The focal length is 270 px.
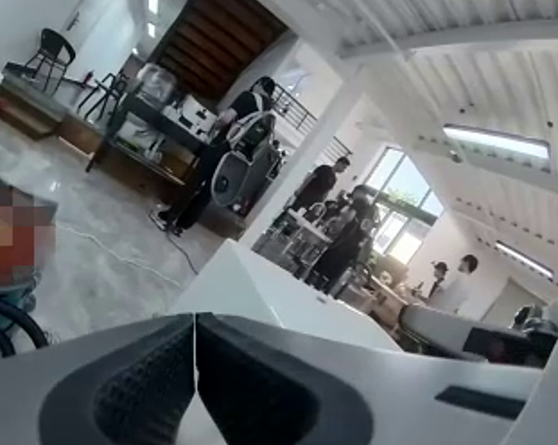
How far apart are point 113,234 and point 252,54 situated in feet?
10.906

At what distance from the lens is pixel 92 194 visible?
177.4 cm

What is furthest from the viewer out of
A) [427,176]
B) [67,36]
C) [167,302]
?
[427,176]

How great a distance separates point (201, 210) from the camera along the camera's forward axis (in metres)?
2.370

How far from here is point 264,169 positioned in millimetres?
3757

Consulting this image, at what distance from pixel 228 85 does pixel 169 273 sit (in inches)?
137.24

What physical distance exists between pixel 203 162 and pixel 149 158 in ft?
2.685

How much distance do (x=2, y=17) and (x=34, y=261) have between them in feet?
8.794

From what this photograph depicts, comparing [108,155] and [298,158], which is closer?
[108,155]

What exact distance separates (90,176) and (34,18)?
203.8 cm

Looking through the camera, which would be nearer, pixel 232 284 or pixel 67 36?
pixel 232 284

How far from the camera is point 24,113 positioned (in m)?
1.628

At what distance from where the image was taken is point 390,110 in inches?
146.99

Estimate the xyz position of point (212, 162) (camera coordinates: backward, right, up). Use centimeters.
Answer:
(-217.7, -53.8, 50.0)

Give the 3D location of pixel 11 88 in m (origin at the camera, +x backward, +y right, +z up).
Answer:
(-1.571, -2.505, 1.276)

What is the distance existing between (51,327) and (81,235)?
71.4cm

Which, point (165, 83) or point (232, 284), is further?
point (165, 83)

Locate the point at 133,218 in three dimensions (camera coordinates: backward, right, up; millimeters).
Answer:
(-2022, -1183, 15)

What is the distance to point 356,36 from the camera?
2.815 meters

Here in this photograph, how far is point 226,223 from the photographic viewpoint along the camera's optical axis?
135.48 inches

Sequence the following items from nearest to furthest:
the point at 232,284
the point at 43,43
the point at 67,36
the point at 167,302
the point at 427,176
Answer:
the point at 232,284 < the point at 167,302 < the point at 43,43 < the point at 67,36 < the point at 427,176

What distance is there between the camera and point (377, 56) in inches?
104.81

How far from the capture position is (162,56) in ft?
11.879
